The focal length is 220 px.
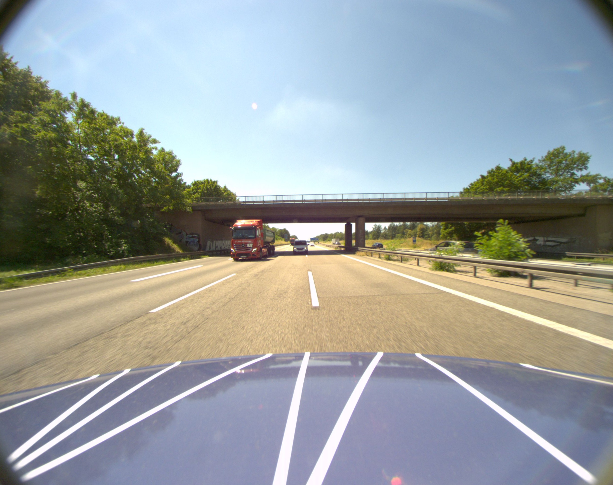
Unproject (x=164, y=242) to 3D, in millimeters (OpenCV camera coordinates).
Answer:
(-17050, -290, 25608)

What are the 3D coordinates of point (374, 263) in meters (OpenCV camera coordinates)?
(4.73, 1.31, 15.22)

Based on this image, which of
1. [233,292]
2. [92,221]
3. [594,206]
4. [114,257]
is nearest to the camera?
[233,292]

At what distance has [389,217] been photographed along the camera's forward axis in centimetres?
3363

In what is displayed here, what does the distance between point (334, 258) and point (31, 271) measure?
2102cm

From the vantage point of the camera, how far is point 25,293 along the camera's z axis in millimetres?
8006

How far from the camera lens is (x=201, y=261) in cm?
1990

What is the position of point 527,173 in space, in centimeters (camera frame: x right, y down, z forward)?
(3867, -1242, 3782)

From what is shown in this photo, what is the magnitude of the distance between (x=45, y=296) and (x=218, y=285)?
5576mm

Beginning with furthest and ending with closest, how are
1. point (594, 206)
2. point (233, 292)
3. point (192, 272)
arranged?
point (594, 206)
point (192, 272)
point (233, 292)

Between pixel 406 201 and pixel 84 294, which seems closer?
pixel 84 294

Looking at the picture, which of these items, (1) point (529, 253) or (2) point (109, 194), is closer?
(1) point (529, 253)

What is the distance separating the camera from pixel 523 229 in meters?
31.9

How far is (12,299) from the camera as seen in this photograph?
22.9ft

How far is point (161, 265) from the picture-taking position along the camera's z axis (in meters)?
17.0

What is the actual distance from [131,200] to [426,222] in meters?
39.5

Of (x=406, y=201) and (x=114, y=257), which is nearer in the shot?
(x=114, y=257)

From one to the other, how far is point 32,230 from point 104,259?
4.74 m

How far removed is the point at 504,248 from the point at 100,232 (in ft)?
84.0

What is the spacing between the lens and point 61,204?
599 inches

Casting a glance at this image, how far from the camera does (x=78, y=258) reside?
1733cm

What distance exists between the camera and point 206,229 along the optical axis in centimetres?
2983

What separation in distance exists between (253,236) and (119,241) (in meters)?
12.4
